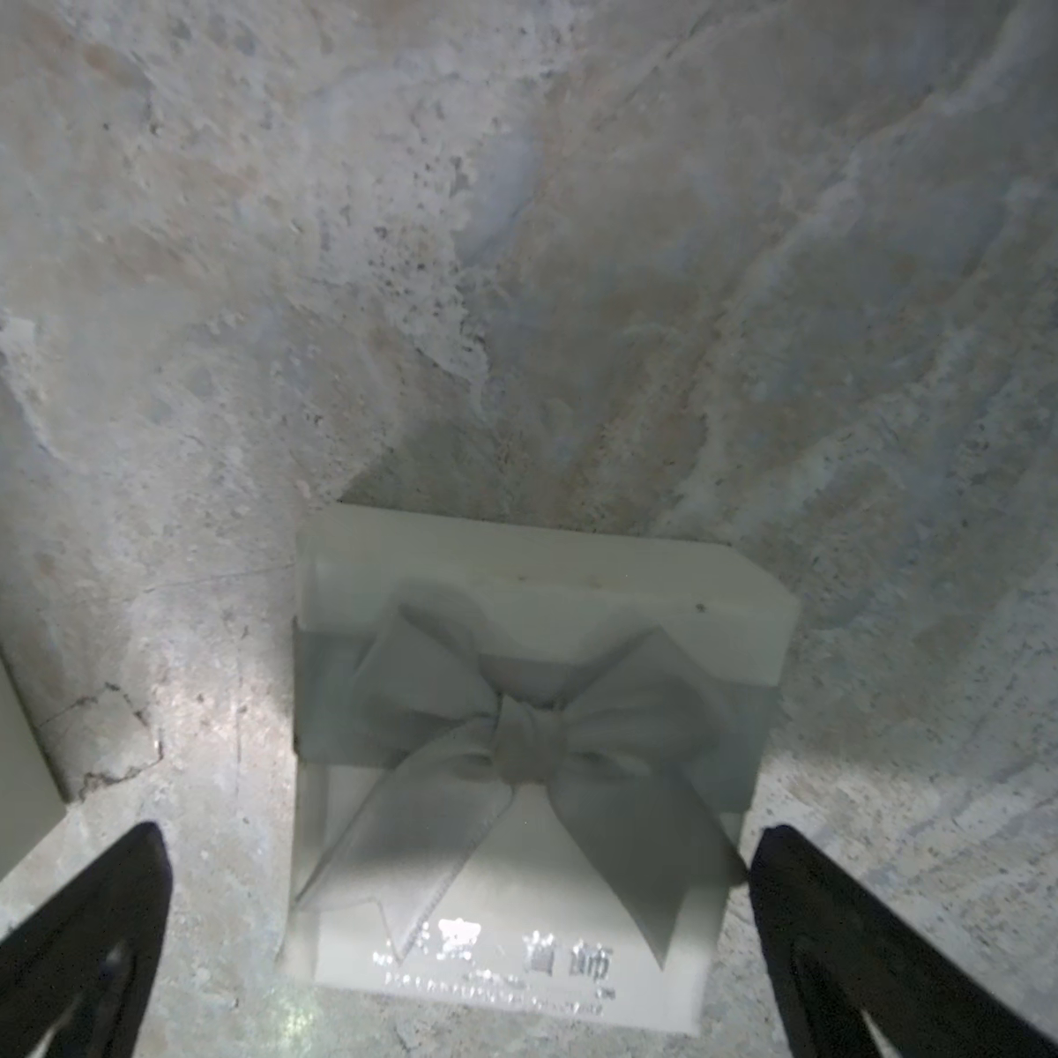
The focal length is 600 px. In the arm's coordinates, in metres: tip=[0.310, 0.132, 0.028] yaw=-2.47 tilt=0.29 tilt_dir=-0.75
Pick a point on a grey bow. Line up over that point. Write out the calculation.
Grey bow: pixel (464, 758)
Going straight down, the gripper lands at: (455, 862)
Gap right in the image ≈ 0.001 m
Gap up in the image ≈ 0.019 m
Image right, in the arm's axes = (cos(yaw), sin(yaw)) = (cos(-2.47), sin(-2.47)) = (-0.783, -0.622)
Image up, in the arm's axes = (-sin(yaw), cos(yaw)) = (0.622, -0.783)
Move = gap right × image right + gap up × image up = 0.001 × (-0.783, -0.622) + 0.019 × (0.622, -0.783) = (0.011, -0.015) m
Target = tip + move = (0.310, 0.132) + (0.011, -0.015) = (0.321, 0.117) m
Distance to move = √(0.011² + (-0.015)²) = 0.019 m
Lined up already (within 0.02 m)? 0.019 < 0.02, so yes
